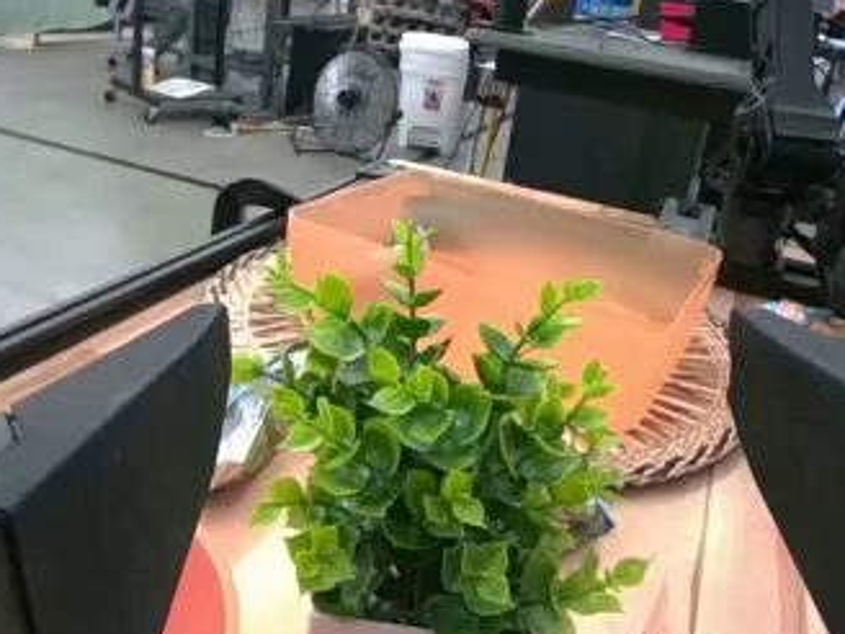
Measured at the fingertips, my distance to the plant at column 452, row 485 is 4.7 inches.
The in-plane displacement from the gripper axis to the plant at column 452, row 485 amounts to 0.1 inches to the right and 3.5 inches down.
